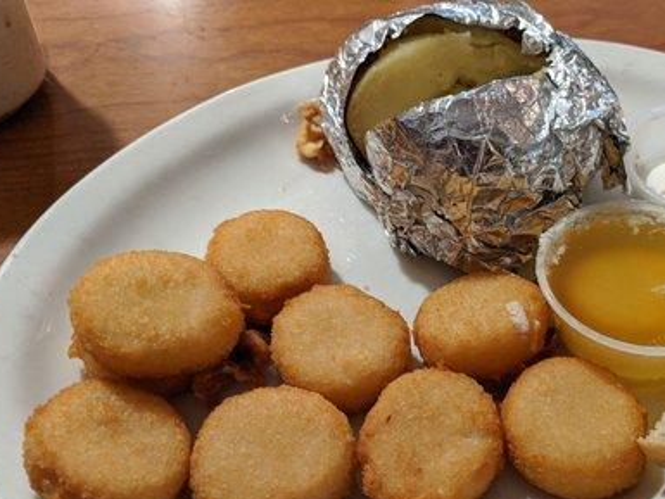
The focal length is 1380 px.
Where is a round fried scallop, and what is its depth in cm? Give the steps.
Location: (154, 315)
Endpoints: (68, 304), (242, 322)
Apparent size = √((242 - 68)² + (322 - 304)²) = 175 px
Physical size ≈ 5.0 cm
Depth = focal length · physical size / apparent size = 1380 · 5.0 / 175 = 39.4 cm
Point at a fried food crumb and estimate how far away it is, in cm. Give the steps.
Location: (235, 370)
Endpoints: (197, 397), (268, 342)
Apparent size = √((268 - 197)² + (397 - 342)²) = 90 px
Physical size ≈ 2.6 cm
Depth = focal length · physical size / apparent size = 1380 · 2.6 / 90 = 39.9 cm
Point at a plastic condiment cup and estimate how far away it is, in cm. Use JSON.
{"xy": [620, 349], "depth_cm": 40.0}
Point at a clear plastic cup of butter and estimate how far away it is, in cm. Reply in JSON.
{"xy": [641, 287], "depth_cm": 41.8}
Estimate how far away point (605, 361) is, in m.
0.408
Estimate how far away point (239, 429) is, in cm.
37.9
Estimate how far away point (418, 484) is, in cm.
37.0
